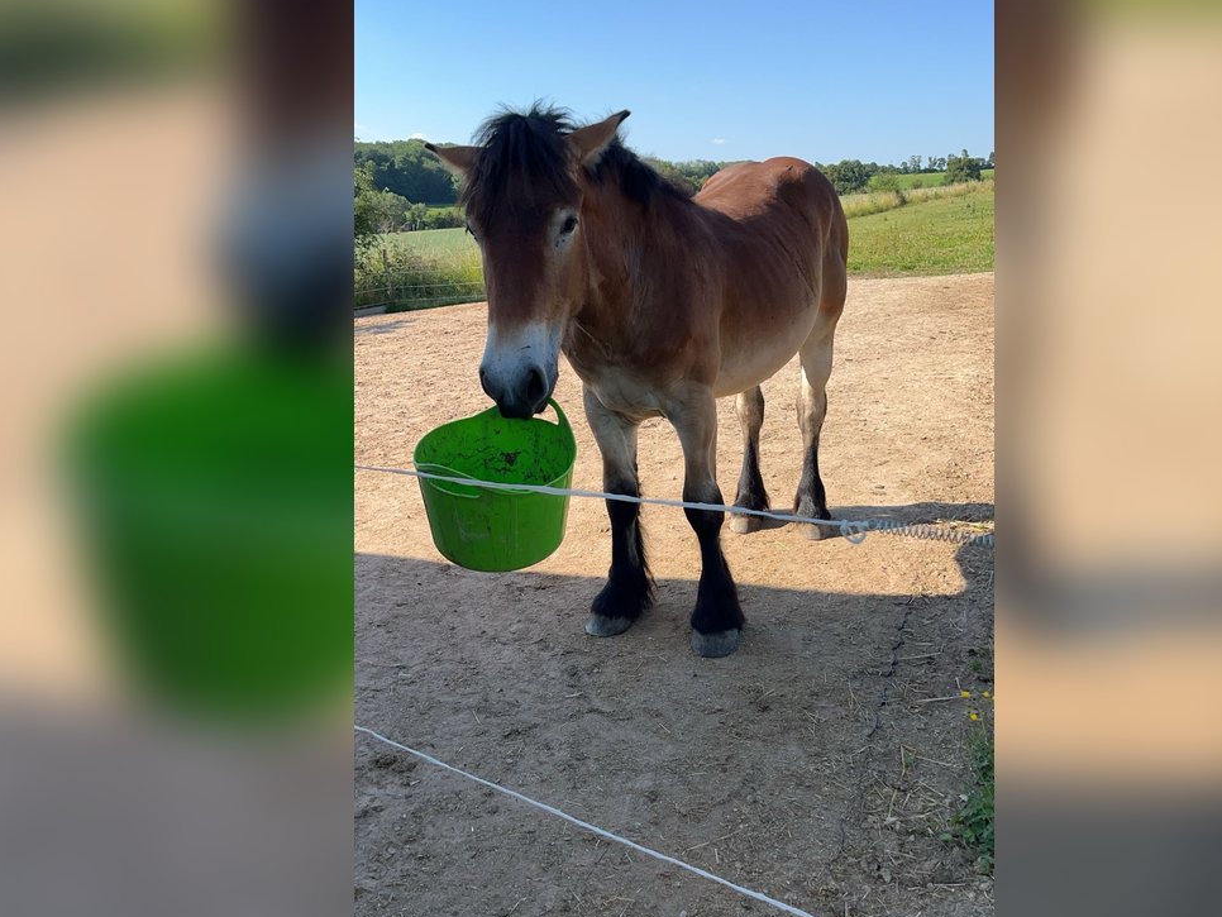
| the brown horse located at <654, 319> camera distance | 3.521 m. |
